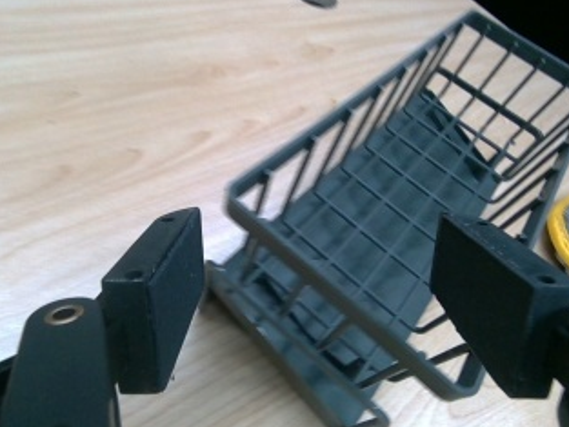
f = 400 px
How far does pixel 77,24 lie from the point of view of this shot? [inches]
12.0 inches

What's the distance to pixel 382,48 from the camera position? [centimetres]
40.7 centimetres

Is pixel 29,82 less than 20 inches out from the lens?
yes

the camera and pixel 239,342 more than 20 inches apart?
no

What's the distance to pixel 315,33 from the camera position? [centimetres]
38.8 centimetres

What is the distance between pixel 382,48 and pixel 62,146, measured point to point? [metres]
0.318 metres

